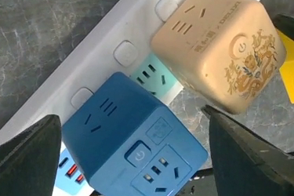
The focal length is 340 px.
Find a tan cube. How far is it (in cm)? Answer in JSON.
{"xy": [215, 48], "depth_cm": 18.8}
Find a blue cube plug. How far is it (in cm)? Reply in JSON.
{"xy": [133, 147], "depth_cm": 18.1}
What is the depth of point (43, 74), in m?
0.238
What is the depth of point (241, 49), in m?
0.192
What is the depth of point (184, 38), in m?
0.206
